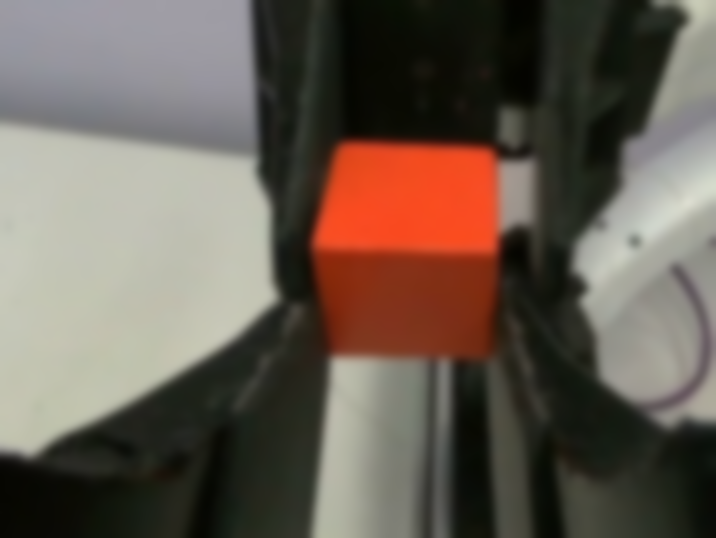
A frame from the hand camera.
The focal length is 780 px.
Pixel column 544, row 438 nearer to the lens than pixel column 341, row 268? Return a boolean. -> true
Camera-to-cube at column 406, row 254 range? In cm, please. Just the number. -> 12.7
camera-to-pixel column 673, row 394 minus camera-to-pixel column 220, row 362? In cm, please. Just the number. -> 47.0
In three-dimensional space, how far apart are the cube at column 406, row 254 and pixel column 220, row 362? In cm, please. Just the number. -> 3.6
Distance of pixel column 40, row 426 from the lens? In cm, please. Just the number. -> 52.1
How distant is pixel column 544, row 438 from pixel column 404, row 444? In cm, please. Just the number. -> 46.6
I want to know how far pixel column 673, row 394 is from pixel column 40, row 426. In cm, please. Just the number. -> 44.3
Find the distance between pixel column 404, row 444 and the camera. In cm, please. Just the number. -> 53.2
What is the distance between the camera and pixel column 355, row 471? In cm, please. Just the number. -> 51.6
